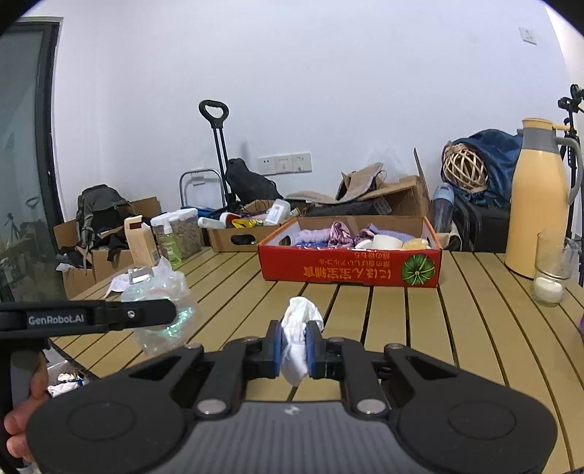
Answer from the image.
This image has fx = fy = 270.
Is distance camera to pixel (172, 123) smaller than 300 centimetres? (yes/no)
yes
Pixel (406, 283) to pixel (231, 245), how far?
0.46 metres
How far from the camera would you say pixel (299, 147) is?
1.14 metres
